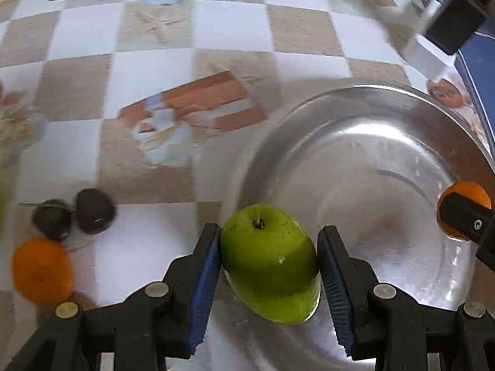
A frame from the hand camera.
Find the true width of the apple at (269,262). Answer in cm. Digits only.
3.4
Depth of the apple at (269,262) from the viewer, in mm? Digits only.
99
